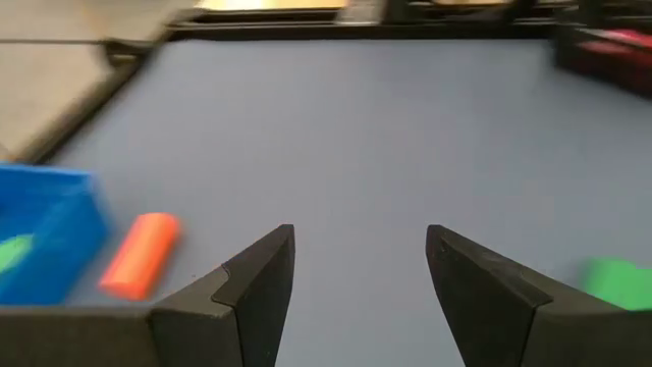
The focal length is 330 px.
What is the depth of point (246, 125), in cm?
37.6
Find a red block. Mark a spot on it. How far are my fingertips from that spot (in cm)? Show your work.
Where the fingertips would meet: at (359, 244), depth ≈ 11.0 cm
Red block: at (138, 256), depth ≈ 24.0 cm
Ahead = object depth − fingertip depth = 24.0 − 11.0 = 13.0 cm
Right of the fingertips ≈ -15.0 cm
Down from the fingertips ≈ 3.2 cm
Straight-line distance = √(ahead² + right² + down²) = √(13.0² + (-15.0)² + 3.2²) = 20.1 cm
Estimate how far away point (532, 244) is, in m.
0.25
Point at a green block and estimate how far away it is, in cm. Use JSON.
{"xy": [616, 280], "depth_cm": 20.6}
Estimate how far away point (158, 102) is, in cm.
42.4
